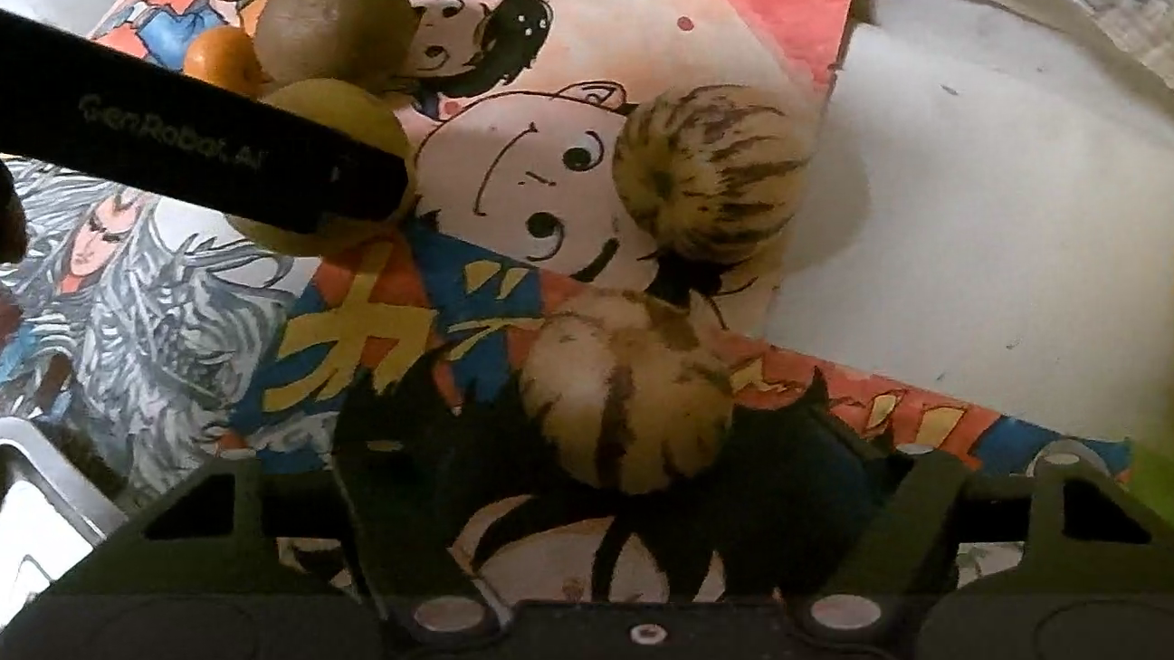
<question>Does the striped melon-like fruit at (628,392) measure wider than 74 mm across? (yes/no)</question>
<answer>no</answer>
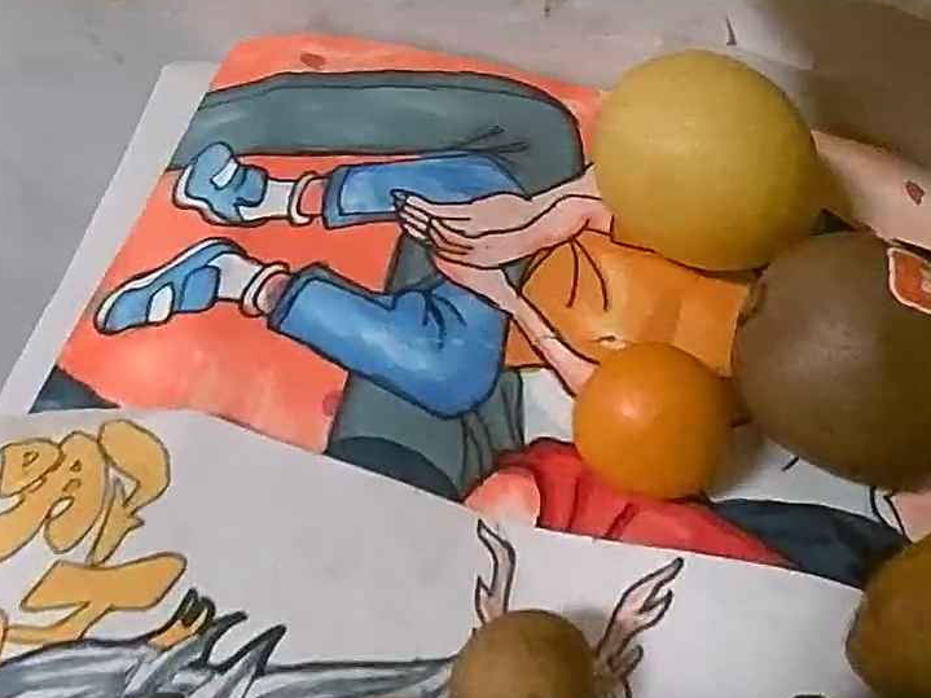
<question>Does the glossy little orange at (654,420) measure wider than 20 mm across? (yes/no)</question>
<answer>yes</answer>
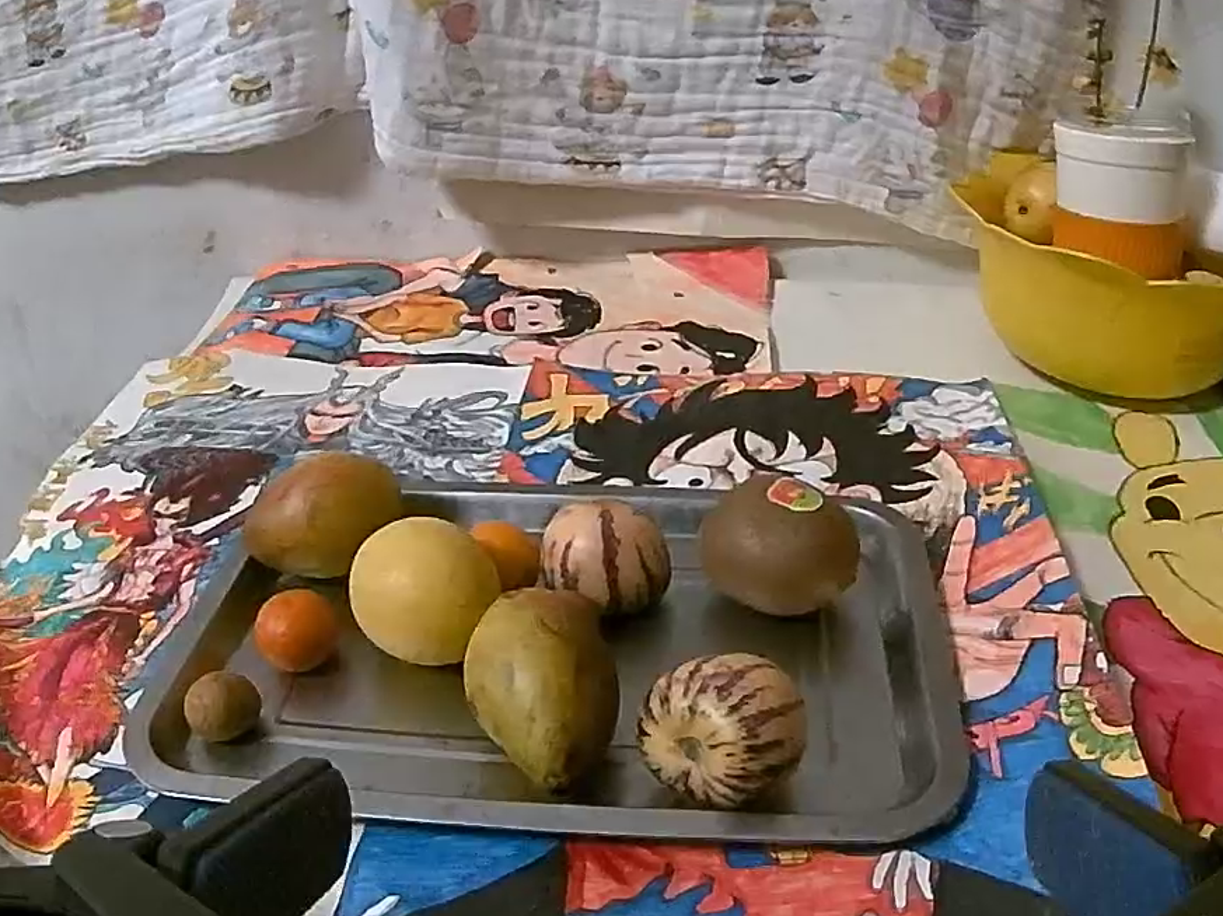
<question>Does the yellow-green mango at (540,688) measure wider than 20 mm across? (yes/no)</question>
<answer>yes</answer>
